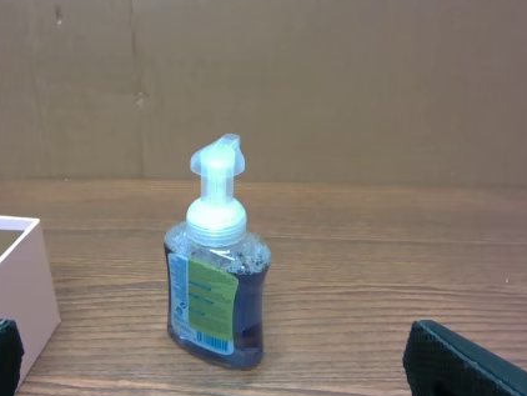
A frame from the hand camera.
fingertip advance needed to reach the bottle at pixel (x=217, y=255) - 16.3 cm
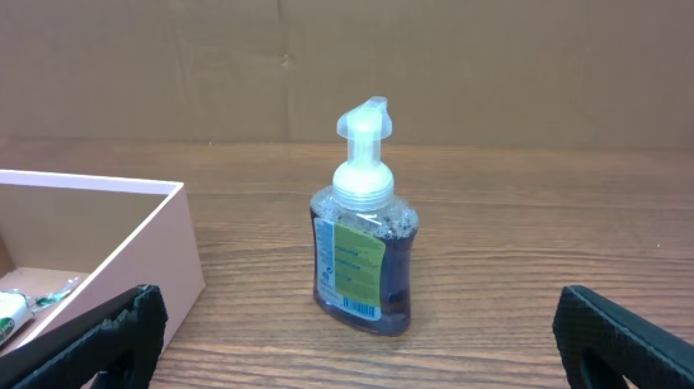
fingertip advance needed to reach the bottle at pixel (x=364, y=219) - 16.3 cm
